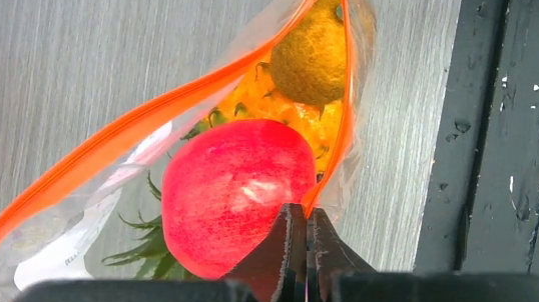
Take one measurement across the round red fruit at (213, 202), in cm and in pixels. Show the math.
Physical size ≈ 7.1 cm
Edge pixels: (168, 248), (288, 128)
Size in the image = sqrt((288 - 168)^2 + (248 - 128)^2) = 170 px
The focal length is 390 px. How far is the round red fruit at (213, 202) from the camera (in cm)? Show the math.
Depth = focal length * physical size / size in the image = 390 * 7.1 / 170 = 16.3 cm
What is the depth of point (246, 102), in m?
0.213
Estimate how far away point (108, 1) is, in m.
0.380
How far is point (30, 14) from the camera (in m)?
0.386
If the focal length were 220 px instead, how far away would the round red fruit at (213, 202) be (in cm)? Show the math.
Depth = focal length * physical size / size in the image = 220 * 7.1 / 170 = 9.2 cm
